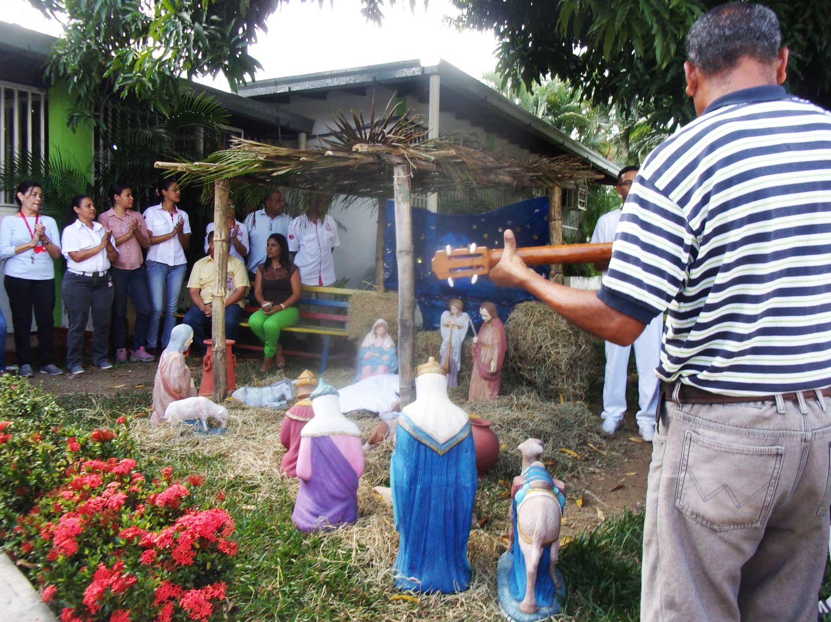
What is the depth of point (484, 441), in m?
4.055
